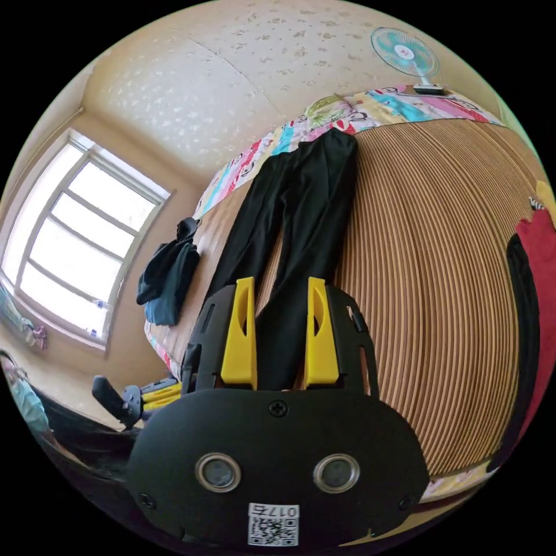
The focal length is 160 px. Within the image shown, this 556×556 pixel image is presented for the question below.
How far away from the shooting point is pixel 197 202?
62.93 inches

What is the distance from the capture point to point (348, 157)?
0.931ft

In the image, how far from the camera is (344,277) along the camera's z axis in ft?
0.783

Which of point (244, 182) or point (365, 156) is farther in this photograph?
point (244, 182)

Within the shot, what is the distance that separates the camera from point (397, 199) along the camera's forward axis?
0.726ft

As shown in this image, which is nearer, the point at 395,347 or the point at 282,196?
the point at 395,347

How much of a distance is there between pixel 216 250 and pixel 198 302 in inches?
7.86

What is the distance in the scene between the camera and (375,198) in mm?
253

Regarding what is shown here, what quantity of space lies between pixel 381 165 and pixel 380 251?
0.784 ft

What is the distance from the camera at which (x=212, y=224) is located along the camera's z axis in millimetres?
741

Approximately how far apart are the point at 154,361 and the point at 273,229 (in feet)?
5.827

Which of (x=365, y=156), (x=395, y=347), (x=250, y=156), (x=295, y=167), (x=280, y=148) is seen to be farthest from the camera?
(x=250, y=156)

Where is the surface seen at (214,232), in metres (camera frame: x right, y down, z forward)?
(-0.280, -0.230, 0.666)

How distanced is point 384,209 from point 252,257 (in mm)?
303

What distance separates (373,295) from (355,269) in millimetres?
51

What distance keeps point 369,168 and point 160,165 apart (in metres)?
2.121

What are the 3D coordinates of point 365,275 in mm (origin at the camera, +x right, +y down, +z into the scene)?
(130, -13, 218)

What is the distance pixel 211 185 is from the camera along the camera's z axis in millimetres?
1249

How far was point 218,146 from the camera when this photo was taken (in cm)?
112.1

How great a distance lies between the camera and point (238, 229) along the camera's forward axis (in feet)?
1.674

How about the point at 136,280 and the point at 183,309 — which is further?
the point at 136,280

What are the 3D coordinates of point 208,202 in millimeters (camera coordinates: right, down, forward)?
(-493, -586, 1022)

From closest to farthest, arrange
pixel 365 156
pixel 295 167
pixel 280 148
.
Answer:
1. pixel 365 156
2. pixel 295 167
3. pixel 280 148
